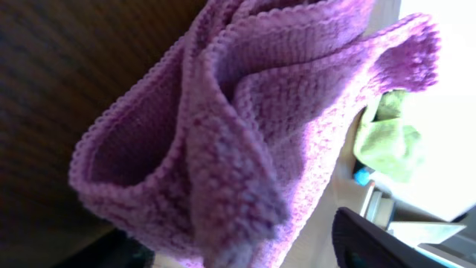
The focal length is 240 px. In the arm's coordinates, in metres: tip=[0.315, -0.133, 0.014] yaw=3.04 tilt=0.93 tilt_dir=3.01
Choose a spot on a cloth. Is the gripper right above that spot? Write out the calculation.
Cloth: pixel (205, 155)
Where the gripper would land: (185, 188)
Offset right in the picture: about -0.023 m, ignoring height (the point only appears right of the landing spot because of the viewpoint)
Offset up in the picture: about 0.045 m
Picture right, in the arm's axes = (cos(yaw), sin(yaw)) = (cos(3.04), sin(3.04)) = (-0.995, 0.101)
Picture up, in the arm's axes = (-sin(yaw), cos(yaw)) = (-0.101, -0.995)
Move = offset right * picture right + offset up * picture up = -0.023 * (-0.995, 0.101) + 0.045 * (-0.101, -0.995) = (0.018, -0.047) m
New position = tip + move = (0.315, -0.133) + (0.018, -0.047) = (0.333, -0.180) m
Length of the move = sqrt(0.018^2 + (-0.047)^2) = 0.050 m
Lined up (within 0.02 m)? 0.050 >= 0.02, so no
